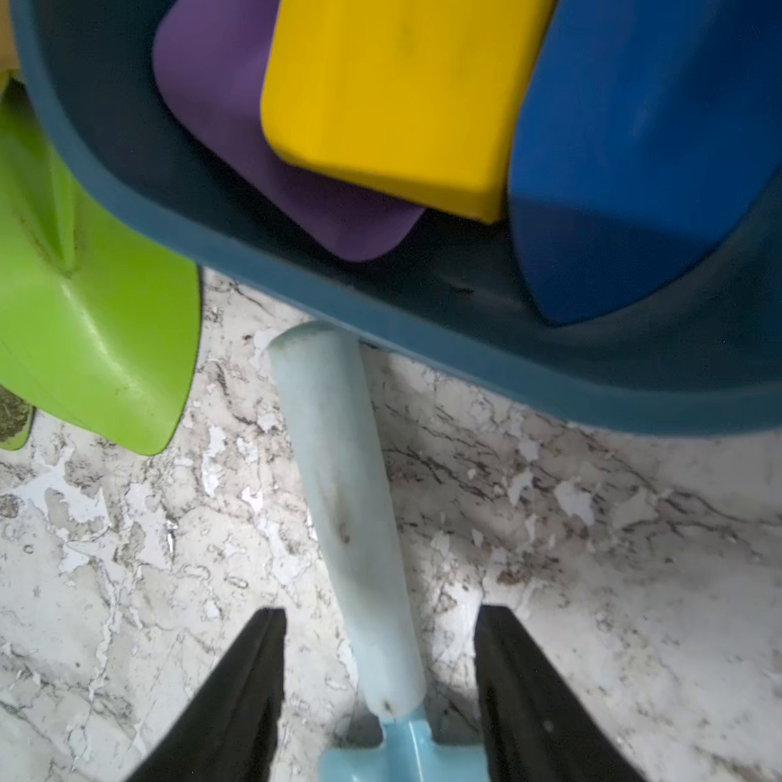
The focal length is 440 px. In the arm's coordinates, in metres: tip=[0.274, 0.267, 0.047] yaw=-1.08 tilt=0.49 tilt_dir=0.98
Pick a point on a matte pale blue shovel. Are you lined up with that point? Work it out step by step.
Matte pale blue shovel: pixel (347, 535)
Spot straight below the gripper: (391, 590)
Gap right in the picture ~ -0.011 m
Gap up in the picture ~ 0.014 m
Picture right, in the arm's axes = (cos(yaw), sin(yaw)) = (cos(-1.08), sin(-1.08)) = (0.471, -0.882)
Picture up, in the arm's axes = (-sin(yaw), cos(yaw)) = (0.882, 0.471)
Move = gap right * picture right + gap up * picture up = -0.011 * (0.471, -0.882) + 0.014 * (0.882, 0.471) = (0.007, 0.016) m
Goal = tip + move = (0.274, 0.267) + (0.007, 0.016) = (0.281, 0.283) m
Length of the move = sqrt(0.007**2 + 0.016**2) = 0.017 m
Lined up (within 0.02 m)? 0.017 < 0.02, so yes
